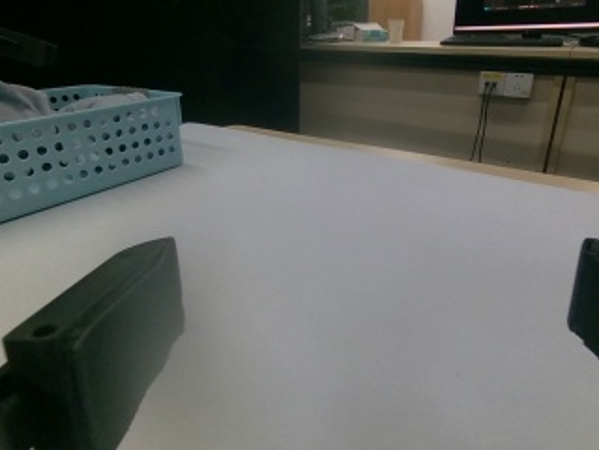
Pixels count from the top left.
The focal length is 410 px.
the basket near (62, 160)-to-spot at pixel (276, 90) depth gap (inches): 37
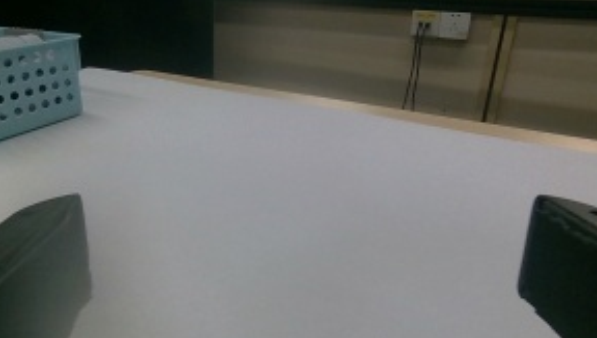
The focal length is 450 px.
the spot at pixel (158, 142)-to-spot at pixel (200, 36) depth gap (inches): 37
